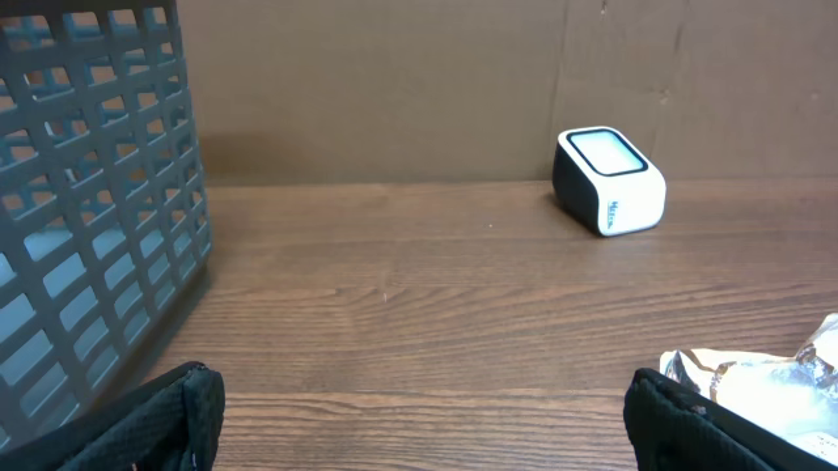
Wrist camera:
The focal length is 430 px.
**Advance the TCP 10 inches along its approach direction: would it remain short of the grey slatted basket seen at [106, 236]? Yes or no?**
no

**The grey slatted basket sits on which side of the fingers, left or right? Use a full sentence.**
From the hand's current position, the grey slatted basket is to the left.

